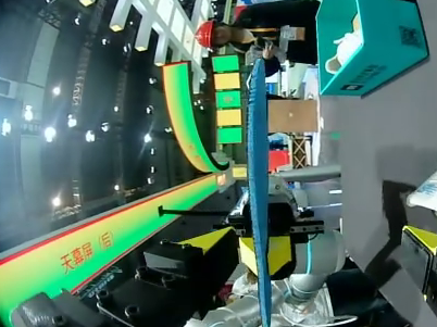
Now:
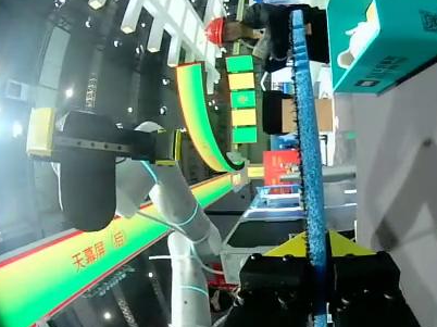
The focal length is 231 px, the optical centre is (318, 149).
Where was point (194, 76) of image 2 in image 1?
[180, 76]
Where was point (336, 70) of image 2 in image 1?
[324, 75]
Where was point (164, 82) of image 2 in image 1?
[151, 81]
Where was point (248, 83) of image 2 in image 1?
[233, 83]
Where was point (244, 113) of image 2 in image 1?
[229, 113]
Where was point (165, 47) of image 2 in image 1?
[153, 45]
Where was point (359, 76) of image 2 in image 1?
[344, 81]
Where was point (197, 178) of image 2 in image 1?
[182, 179]
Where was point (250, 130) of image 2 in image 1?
[235, 131]
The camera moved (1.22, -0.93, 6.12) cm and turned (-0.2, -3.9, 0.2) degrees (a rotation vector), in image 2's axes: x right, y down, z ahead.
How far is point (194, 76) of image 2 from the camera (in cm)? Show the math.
Same point in image 1: (180, 76)
Lens distortion: too large to triangulate
Estimated depth ≈ 638.8 cm
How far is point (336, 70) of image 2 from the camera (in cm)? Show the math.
Same point in image 1: (324, 75)
Lens distortion: small
With the camera's turn undone = (324, 75) rotated by (0.2, 3.9, -0.2) degrees = (340, 74)
Parallax in x = 340 − 336 = 4 px, too small to triangulate
Estimated depth ≈ 64.5 cm
